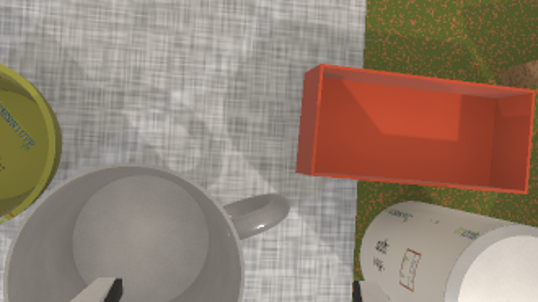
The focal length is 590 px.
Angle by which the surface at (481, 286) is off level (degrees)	0°
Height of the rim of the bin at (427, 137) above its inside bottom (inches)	1.6 inches
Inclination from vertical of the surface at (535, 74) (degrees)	0°
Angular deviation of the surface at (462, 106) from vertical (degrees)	90°
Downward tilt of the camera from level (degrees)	81°
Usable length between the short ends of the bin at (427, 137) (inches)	4.9 inches
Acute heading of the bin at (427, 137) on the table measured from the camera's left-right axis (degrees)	5°
